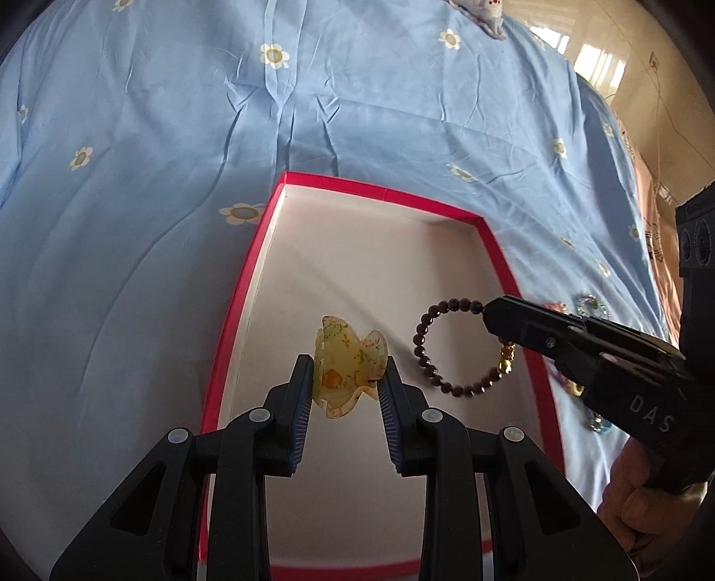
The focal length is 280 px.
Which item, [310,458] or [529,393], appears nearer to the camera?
[310,458]

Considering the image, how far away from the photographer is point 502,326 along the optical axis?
0.116m

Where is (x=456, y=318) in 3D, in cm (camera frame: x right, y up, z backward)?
(8.7, -1.9, -20.4)

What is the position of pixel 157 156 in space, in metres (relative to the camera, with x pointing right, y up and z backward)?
(-0.246, 0.182, -0.268)

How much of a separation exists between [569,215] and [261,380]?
2.005ft

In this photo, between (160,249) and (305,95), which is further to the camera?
(305,95)

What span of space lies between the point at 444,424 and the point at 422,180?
0.300 m

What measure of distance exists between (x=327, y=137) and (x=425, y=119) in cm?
17.6

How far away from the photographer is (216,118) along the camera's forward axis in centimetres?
29.0

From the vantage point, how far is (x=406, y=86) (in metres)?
0.348

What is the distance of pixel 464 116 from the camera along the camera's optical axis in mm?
378

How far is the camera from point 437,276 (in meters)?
0.228

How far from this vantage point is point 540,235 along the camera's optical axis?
1.003 ft

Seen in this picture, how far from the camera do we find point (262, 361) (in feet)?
0.504

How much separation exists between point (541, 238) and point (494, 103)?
0.297 meters

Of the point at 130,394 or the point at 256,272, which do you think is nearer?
the point at 130,394

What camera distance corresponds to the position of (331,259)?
21.4 cm

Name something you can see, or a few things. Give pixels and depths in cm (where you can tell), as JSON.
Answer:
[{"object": "bracelet", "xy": [428, 330]}, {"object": "red-rimmed box", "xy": [384, 194], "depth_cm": 25.0}]
